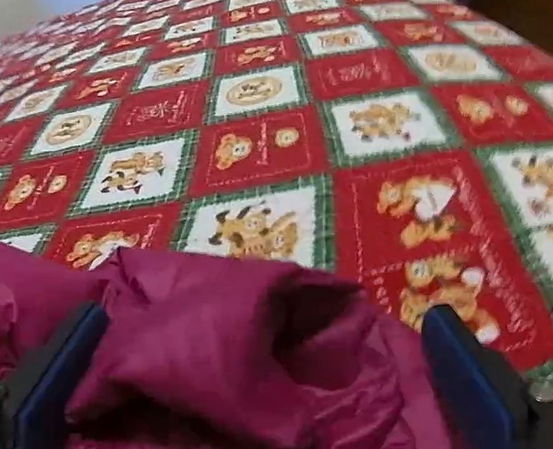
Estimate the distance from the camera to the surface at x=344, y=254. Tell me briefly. Approximately 19.7 cm.
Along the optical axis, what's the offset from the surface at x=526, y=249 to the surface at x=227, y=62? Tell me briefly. 22.3 cm farther.
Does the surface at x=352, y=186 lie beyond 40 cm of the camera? nope
